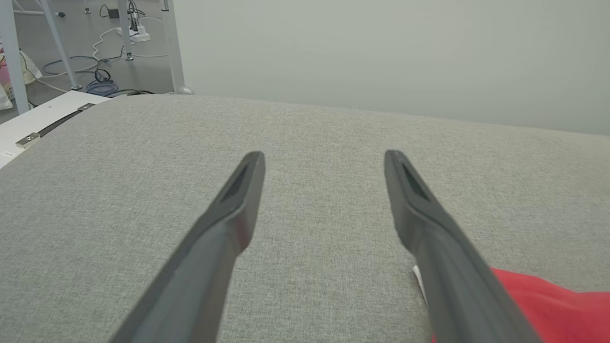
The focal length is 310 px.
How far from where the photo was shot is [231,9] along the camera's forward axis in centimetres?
60.5

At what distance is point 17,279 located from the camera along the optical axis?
22.8cm

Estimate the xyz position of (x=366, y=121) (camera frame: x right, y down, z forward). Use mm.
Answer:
(92, -76, 444)

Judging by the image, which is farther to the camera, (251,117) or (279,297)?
(251,117)

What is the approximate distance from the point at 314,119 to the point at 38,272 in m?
0.329

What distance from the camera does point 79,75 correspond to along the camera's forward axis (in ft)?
4.333

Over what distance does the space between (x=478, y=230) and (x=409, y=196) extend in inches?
9.71

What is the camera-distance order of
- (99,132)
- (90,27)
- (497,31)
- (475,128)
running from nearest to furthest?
1. (99,132)
2. (475,128)
3. (497,31)
4. (90,27)

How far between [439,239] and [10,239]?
1.097 feet

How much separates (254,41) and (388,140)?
1.361ft

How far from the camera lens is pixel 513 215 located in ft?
0.996

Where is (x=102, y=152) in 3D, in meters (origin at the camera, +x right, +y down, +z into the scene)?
(-0.233, -0.022, 0.349)

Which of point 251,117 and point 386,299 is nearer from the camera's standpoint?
point 386,299

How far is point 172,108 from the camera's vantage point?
0.438 meters

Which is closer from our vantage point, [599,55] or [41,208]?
[41,208]

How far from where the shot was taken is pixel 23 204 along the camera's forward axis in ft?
0.935

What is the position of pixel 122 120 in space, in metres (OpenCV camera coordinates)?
(-0.246, -0.070, 0.407)

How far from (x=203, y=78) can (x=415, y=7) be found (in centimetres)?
50.1

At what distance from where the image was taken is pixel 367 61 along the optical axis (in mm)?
647

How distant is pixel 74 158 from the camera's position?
340 millimetres

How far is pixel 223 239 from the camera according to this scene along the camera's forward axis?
75 millimetres

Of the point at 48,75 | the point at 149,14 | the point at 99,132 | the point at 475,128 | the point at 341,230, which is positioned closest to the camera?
the point at 341,230

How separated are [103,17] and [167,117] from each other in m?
2.308
